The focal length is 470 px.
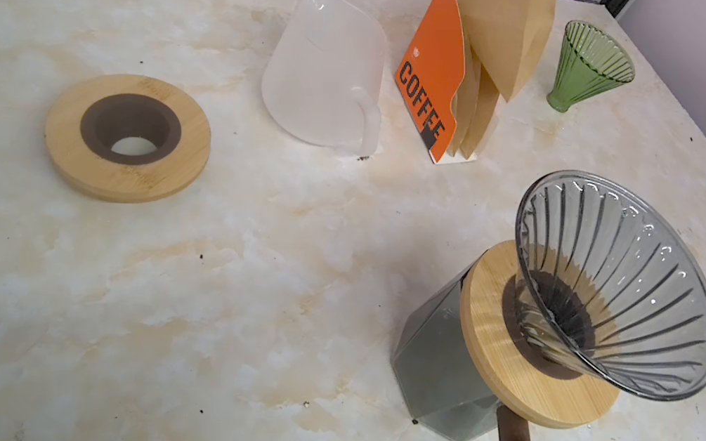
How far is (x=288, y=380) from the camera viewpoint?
0.307 meters

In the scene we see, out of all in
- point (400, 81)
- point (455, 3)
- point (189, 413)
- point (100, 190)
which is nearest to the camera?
point (189, 413)

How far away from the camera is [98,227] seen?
0.324m

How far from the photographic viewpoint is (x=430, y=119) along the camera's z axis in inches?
17.69

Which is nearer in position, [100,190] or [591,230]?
[591,230]

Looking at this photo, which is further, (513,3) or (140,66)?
(140,66)

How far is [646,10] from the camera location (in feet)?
2.572

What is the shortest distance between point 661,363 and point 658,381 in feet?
0.053

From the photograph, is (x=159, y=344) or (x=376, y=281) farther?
(x=376, y=281)

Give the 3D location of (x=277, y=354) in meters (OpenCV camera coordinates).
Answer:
(-0.047, 0.081, 0.313)

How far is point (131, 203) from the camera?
33.9 centimetres

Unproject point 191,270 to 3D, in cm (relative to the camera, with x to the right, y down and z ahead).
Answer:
(-10.5, 3.0, 32.6)

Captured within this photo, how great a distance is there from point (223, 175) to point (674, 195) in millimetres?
528

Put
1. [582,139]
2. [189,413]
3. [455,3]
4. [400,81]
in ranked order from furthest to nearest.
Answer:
1. [582,139]
2. [400,81]
3. [455,3]
4. [189,413]

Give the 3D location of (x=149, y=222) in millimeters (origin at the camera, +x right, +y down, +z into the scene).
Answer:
(-136, 1, 336)

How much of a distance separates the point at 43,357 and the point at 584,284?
11.98 inches

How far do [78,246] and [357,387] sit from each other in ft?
0.644

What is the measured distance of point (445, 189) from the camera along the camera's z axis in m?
0.436

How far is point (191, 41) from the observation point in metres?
0.436

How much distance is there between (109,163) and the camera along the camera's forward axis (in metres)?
0.320

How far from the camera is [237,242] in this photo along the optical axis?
1.137 ft

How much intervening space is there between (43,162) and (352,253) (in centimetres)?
21.7

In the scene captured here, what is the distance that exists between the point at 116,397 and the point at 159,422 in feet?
0.087
